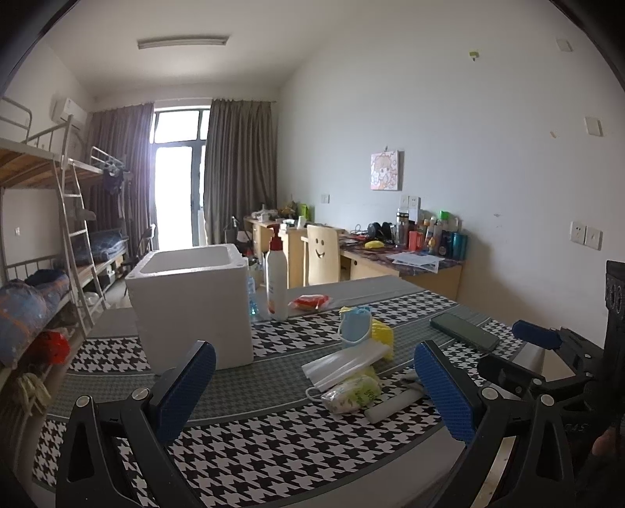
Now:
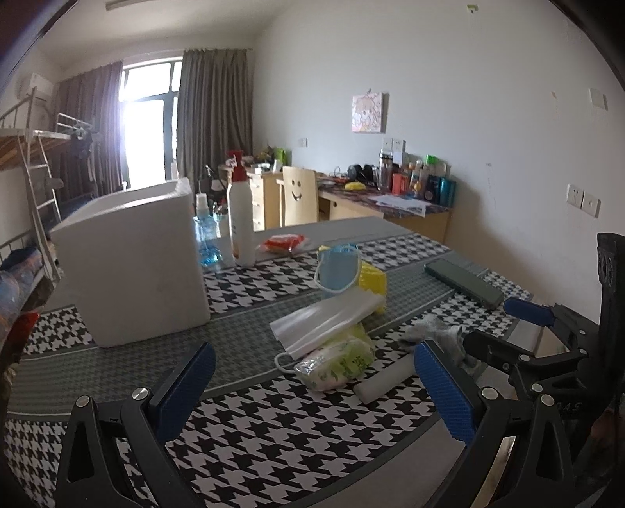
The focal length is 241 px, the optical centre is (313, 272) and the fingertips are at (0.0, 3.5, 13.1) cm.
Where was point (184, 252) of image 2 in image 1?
[238, 310]
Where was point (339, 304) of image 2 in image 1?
[356, 352]
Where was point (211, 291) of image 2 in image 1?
[253, 339]
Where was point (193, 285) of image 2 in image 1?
[244, 335]
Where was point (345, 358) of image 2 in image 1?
[359, 390]
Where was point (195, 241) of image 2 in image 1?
[248, 302]
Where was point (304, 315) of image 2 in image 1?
[328, 360]
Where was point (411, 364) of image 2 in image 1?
[410, 395]
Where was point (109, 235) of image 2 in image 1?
[180, 291]
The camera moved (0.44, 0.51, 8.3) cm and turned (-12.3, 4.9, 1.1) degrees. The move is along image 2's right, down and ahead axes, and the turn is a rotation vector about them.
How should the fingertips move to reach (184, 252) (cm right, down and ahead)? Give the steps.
In image 1: (238, 310)
Lens distortion: too large to triangulate
Depth by eye ≈ 20.2 cm
Right of the camera ≈ -12.1 cm
Down from the camera ≈ -1.8 cm
Offset = (right, down, depth) - fingertips = (-12.1, -1.8, 20.2) - (0.0, 3.5, 13.1) = (-12.1, -5.3, 7.1) cm
Between the fingers? no
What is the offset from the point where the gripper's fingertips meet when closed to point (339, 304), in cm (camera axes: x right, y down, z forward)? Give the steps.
In image 1: (356, 352)
Lens distortion: small
With the camera's turn undone = (356, 352) rotated by (12.3, -4.9, -1.1) degrees = (334, 296)
Parallax in y = 296 - 304 = -8 px, too small to triangulate
Depth by eye ≈ 24.0 cm
Right of the camera = (x - centre x) × depth / focal length = (339 - 313) × 24.0 / 241 = 2.6 cm
Down from the camera = (y - centre y) × depth / focal length = (304 - 272) × 24.0 / 241 = 3.2 cm
Offset = (right, down, depth) - fingertips = (2.6, 3.2, 24.0) - (0.0, 3.5, 13.1) = (2.6, -0.3, 10.9) cm
Between the fingers? no
